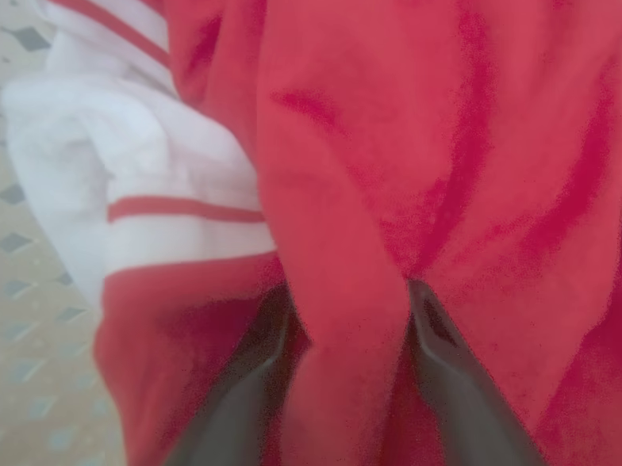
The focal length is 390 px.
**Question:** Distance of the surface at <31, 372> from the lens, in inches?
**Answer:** About 5.1 inches.

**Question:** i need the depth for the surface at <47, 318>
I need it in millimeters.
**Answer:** About 136 millimeters.

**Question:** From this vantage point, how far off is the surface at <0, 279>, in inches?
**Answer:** About 4.9 inches.

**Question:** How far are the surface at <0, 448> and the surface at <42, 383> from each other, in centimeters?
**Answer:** About 2.2 centimeters.

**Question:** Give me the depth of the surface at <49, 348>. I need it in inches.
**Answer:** About 5.3 inches.

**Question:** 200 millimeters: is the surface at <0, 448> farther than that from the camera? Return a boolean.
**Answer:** False

